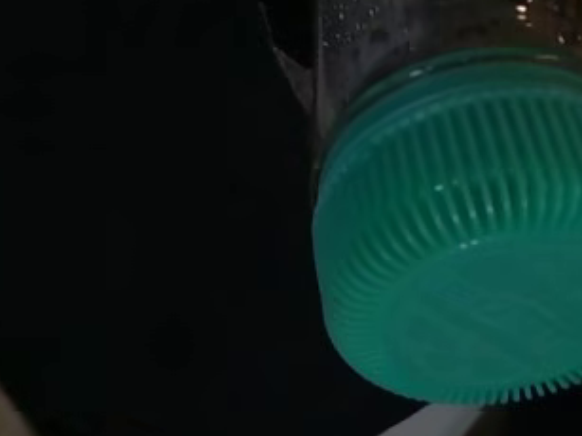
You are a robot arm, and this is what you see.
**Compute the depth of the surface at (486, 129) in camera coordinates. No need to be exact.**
6 centimetres.

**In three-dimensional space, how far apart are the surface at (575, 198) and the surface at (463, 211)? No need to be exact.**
Around 1 centimetre.

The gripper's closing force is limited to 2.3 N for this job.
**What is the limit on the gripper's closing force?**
2.3 N

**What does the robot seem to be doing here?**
It seems to be handling a bottle that is tipped with its top end downward.

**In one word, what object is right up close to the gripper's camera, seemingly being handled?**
Bottle

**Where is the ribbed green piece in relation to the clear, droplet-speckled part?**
The ribbed green piece is on the end of the clear part, just below it in the view.

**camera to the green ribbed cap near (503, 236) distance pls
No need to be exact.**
Close to 6 centimetres.

